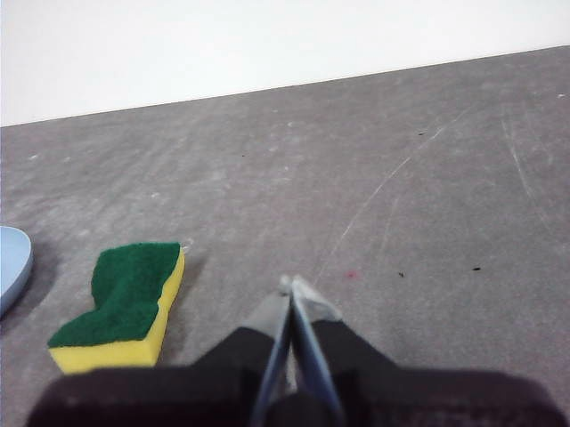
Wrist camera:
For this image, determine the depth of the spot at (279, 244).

roughly 14.0 inches

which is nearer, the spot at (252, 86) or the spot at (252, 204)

the spot at (252, 204)

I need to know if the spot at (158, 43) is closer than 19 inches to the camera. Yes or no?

no

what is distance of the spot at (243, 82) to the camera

roughly 29.8 inches

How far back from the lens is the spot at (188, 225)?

roughly 15.9 inches

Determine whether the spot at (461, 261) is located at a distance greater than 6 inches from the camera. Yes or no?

yes

